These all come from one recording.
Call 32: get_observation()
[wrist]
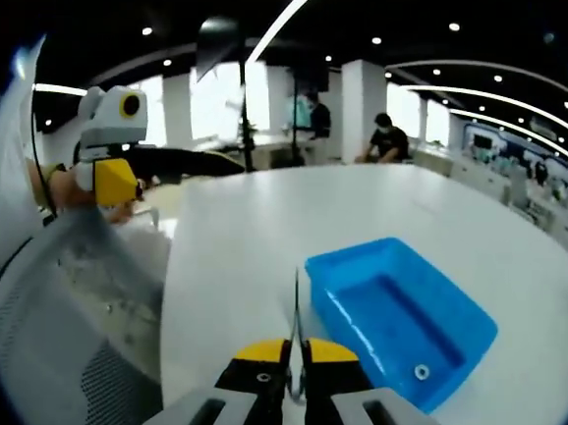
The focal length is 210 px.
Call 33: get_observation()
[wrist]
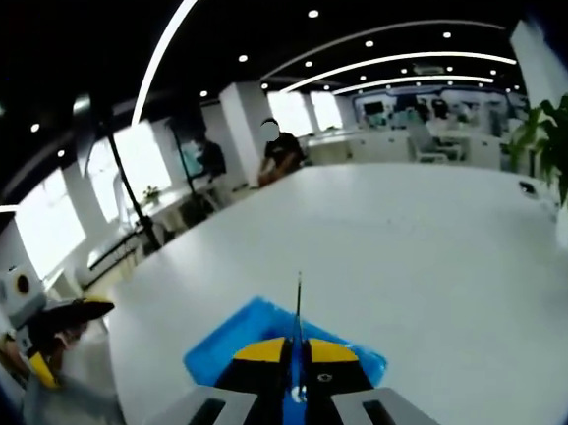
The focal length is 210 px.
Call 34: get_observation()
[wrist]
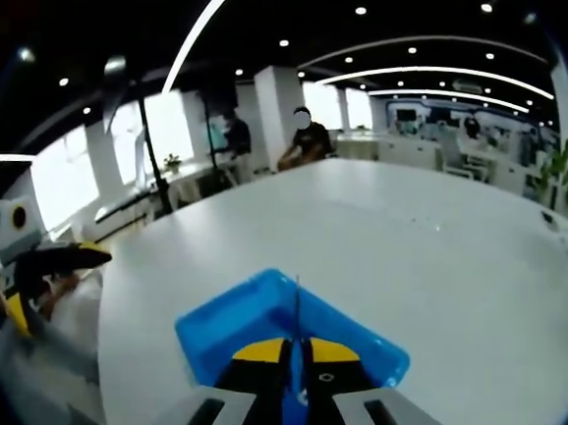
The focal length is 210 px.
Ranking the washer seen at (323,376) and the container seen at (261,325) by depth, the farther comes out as the container.
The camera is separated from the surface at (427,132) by 12.8 ft.
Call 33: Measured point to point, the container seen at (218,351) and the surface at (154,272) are 1.5 ft apart.
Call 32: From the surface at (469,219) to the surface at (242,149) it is 2.7 ft.
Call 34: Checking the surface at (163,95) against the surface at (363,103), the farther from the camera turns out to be the surface at (363,103).
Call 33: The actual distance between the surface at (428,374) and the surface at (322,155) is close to 11.7 ft.
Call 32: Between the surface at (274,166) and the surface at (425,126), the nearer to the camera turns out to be the surface at (274,166).
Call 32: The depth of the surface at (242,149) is 2.6 ft.
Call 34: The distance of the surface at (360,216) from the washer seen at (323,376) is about 1.3 ft.
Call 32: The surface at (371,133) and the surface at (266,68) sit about 8.4 ft from each other.
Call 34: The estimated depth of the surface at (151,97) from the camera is 10.0 ft.
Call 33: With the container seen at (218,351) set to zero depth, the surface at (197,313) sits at 0.4 ft.
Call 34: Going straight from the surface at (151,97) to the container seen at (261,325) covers 15.1 ft.
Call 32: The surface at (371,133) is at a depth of 12.1 ft.
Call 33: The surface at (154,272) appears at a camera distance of 1.7 ft.
